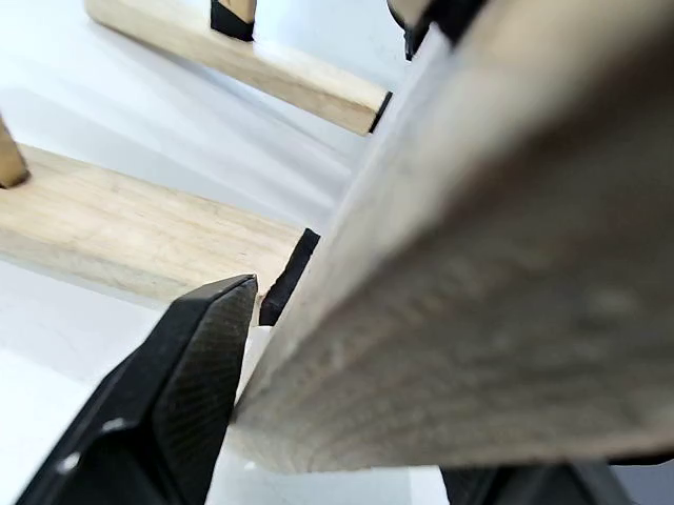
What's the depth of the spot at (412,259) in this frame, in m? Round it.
0.04 m

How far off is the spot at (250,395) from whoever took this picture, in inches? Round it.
3 in

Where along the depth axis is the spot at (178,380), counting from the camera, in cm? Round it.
6 cm

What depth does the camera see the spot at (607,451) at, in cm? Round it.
5 cm

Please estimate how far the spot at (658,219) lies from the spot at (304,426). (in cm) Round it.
7 cm

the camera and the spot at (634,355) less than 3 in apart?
yes

